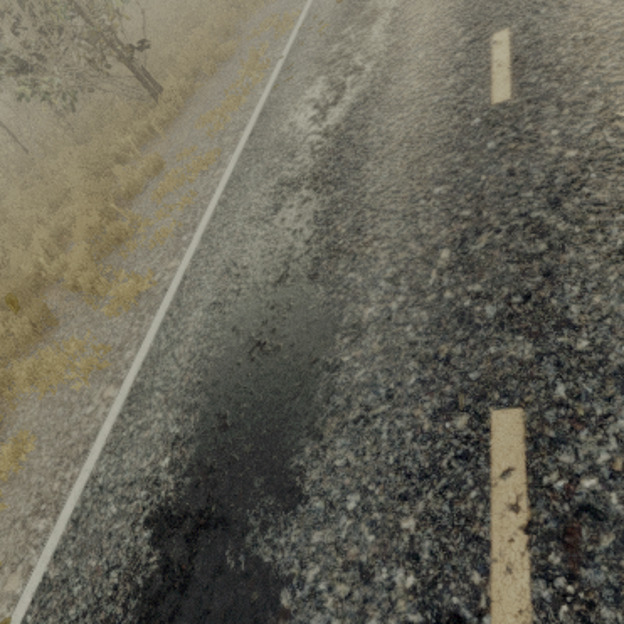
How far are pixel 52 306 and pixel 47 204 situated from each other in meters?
4.07

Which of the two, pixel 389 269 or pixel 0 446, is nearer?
pixel 389 269

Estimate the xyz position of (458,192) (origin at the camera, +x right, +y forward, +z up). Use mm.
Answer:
(1227, 4762, 977)

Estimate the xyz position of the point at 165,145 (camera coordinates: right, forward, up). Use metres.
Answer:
(-2.76, 10.41, 3.05)

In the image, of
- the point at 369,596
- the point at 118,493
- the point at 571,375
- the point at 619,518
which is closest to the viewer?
the point at 619,518

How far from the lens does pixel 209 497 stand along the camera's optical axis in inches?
146

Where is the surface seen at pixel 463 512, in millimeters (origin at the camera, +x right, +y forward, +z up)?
(805, 2796, -1076)

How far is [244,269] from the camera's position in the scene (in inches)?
222

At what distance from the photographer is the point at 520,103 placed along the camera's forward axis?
525cm

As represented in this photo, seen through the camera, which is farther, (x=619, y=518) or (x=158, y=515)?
(x=158, y=515)

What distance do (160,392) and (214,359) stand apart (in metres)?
0.62

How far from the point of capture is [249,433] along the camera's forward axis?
3944mm

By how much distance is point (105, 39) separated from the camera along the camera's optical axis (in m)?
10.9

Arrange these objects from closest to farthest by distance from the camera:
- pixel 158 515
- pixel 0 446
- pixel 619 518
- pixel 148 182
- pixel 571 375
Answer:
pixel 619 518 → pixel 571 375 → pixel 158 515 → pixel 0 446 → pixel 148 182

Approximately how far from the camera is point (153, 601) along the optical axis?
10.8 feet

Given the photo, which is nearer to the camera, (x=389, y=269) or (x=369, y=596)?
(x=369, y=596)

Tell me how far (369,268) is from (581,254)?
159cm

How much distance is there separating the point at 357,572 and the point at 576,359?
1745 mm

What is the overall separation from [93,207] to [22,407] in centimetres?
332

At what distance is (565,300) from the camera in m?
3.48

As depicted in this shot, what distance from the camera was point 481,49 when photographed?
6.35 m

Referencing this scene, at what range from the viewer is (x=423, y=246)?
14.7ft

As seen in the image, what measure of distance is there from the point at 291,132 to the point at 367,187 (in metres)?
2.40
